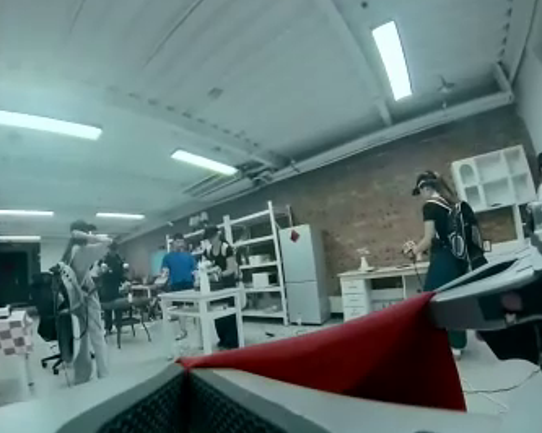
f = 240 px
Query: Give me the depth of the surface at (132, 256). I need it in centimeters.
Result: 539.7 centimeters
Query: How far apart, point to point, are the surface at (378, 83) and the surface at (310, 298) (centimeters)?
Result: 299.2 centimeters
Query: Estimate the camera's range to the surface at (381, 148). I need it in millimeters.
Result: 3994 millimeters
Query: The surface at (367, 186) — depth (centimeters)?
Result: 407.0 centimeters
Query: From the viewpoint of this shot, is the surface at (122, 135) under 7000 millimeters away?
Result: yes
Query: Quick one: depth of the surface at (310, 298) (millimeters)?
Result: 3777 millimeters
